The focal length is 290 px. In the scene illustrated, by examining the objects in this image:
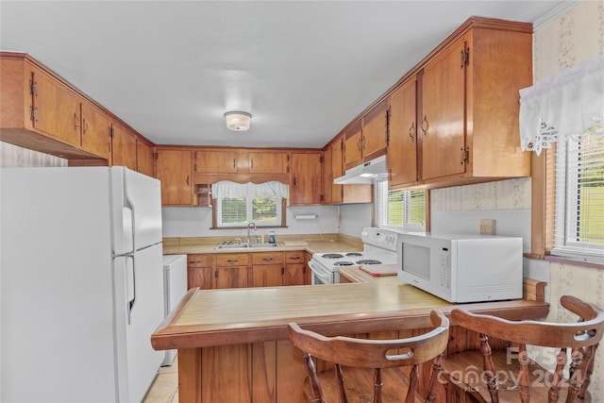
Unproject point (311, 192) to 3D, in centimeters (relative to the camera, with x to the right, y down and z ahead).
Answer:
(14, -14, 412)

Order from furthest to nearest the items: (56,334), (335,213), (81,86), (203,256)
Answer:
1. (335,213)
2. (203,256)
3. (81,86)
4. (56,334)

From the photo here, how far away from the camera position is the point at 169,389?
2.16 metres

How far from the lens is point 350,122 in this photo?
2859 millimetres

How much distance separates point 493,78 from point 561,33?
0.30m

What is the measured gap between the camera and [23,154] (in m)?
2.11

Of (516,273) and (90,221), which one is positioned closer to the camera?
(516,273)

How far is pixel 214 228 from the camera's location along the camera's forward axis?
4223 mm

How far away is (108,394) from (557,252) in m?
2.50

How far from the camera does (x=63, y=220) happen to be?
164cm

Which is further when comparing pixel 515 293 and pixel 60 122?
pixel 60 122

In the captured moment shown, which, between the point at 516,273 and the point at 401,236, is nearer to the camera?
the point at 516,273

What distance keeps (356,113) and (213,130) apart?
153 cm

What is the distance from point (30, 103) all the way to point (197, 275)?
246 cm

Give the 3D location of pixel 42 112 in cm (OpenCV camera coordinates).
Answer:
(-156, -53, 172)

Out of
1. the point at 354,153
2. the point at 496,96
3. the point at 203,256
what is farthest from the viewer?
the point at 203,256

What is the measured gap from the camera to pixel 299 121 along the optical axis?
2.81 metres

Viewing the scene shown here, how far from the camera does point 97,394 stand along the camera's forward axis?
167 cm

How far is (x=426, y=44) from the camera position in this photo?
1508 mm

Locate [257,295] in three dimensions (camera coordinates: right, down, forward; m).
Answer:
(-0.24, 0.51, 1.56)

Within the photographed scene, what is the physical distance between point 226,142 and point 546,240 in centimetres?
328

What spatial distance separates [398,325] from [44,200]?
2018mm

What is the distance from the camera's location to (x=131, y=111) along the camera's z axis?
2486mm
